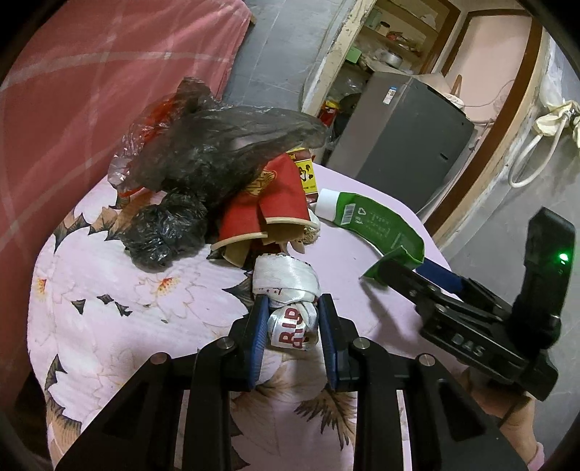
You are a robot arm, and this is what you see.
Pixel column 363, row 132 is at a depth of 1.017m.
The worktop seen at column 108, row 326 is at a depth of 0.083m.
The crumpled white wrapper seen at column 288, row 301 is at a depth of 0.110m.
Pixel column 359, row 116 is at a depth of 1.089m.
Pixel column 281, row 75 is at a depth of 0.448m.
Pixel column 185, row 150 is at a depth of 0.099m.
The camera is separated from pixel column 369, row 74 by 1.236m.
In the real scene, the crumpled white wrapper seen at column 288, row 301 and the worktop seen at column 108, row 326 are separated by 0.101m, point to point.
